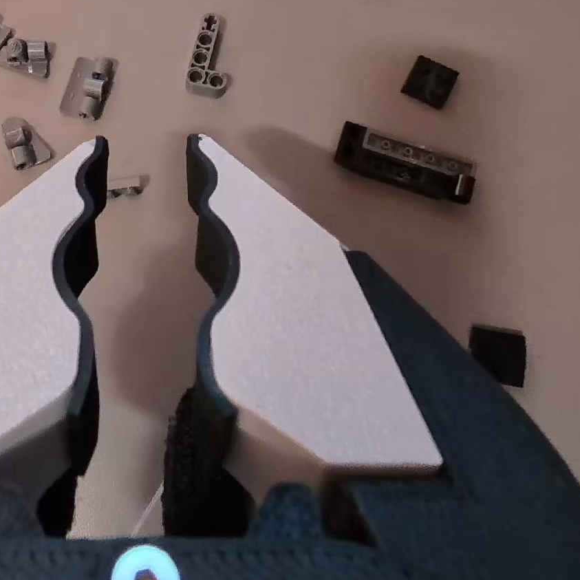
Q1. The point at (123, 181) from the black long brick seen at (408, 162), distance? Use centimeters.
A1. Looks like 10.2 centimeters.

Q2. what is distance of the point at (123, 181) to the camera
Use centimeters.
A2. 18.6 centimeters.

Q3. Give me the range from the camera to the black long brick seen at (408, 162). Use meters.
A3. Roughly 0.210 meters from the viewpoint.

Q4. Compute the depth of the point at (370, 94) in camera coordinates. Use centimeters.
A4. 21.7 centimeters.

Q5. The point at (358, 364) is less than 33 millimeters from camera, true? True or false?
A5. false

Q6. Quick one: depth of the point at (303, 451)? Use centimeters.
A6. I'd say 7.0 centimeters.

